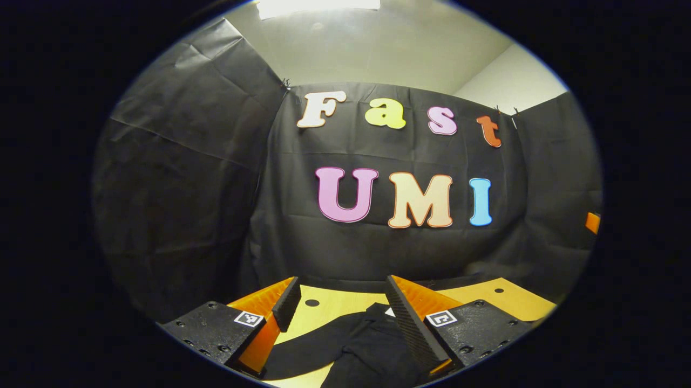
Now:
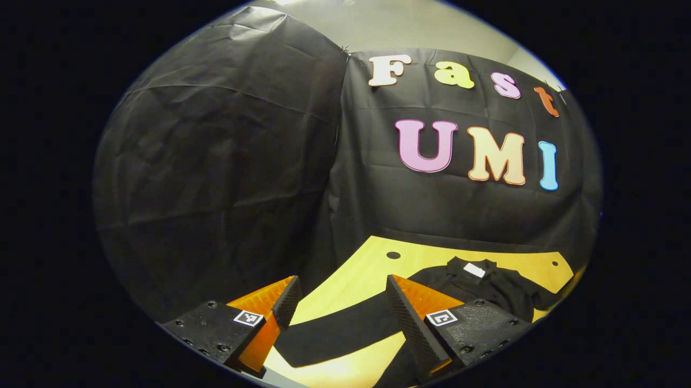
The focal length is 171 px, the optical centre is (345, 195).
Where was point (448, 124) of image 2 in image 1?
[369, 171]
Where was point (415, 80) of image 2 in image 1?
[344, 122]
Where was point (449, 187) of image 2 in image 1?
[369, 235]
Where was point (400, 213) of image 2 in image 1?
[320, 262]
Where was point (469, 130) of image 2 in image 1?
[391, 177]
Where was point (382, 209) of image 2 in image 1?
[301, 257]
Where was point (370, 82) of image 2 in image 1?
[299, 123]
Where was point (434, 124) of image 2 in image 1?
[354, 172]
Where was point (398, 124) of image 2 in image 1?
[319, 172]
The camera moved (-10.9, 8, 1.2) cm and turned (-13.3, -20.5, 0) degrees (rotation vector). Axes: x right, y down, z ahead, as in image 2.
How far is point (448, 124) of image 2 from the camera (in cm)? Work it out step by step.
Same point in image 1: (369, 171)
Lens distortion: too large to triangulate
Depth ≈ 64.2 cm
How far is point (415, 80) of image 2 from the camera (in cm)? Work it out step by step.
Same point in image 1: (344, 122)
Lens distortion: too large to triangulate
Depth ≈ 67.5 cm
